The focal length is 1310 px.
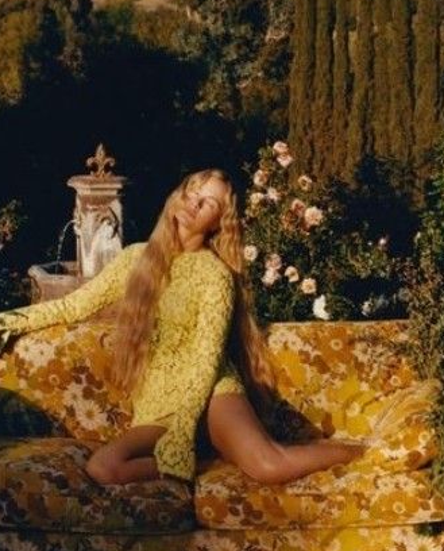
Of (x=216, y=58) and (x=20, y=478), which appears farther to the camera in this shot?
(x=216, y=58)

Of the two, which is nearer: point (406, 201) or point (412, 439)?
point (412, 439)

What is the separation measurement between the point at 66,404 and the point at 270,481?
3.69ft

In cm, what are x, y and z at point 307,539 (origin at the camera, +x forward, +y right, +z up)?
(435, 28, -87)

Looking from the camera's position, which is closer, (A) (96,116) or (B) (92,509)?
(B) (92,509)

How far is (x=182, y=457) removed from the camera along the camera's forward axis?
4.50 m

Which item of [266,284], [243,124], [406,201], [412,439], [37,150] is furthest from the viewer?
[243,124]

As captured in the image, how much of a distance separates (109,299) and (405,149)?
1962 cm

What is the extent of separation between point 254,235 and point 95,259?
6.06 ft

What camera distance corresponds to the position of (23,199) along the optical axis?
13334 millimetres

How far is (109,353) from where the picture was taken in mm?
5191

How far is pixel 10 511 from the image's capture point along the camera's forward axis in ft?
14.2

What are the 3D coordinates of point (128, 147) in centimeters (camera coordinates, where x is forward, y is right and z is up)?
(1635, -117, 160)

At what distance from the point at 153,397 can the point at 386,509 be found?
98 centimetres

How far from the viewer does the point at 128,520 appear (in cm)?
431

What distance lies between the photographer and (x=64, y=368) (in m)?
5.18

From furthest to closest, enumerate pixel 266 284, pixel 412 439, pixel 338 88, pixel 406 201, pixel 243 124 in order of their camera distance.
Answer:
pixel 338 88 → pixel 243 124 → pixel 406 201 → pixel 266 284 → pixel 412 439

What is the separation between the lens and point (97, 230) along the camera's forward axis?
885 cm

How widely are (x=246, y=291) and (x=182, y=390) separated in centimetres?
50

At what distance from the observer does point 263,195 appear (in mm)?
7530

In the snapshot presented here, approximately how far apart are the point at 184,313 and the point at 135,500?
78cm

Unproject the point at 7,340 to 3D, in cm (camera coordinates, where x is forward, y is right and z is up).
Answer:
(519, -85, -26)

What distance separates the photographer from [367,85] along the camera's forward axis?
82.3 feet
